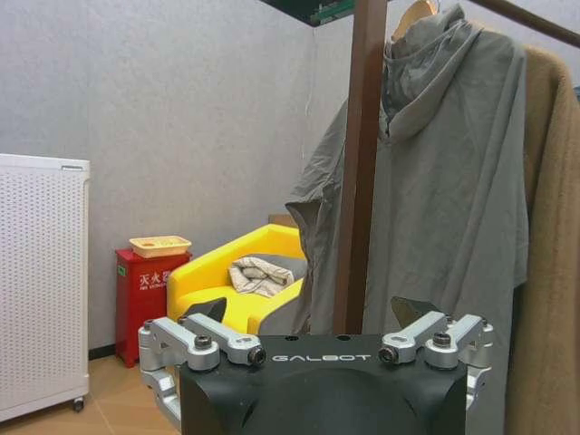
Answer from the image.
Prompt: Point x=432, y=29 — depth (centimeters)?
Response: 50.2 centimeters

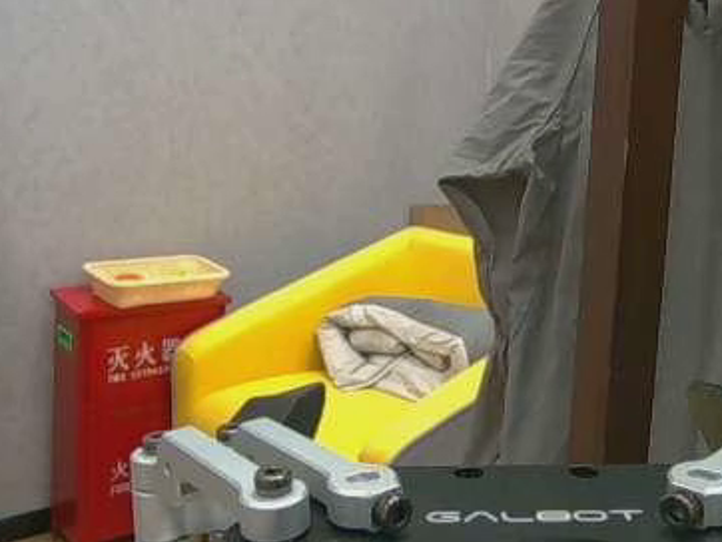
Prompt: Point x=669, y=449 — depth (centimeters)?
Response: 49.1 centimeters

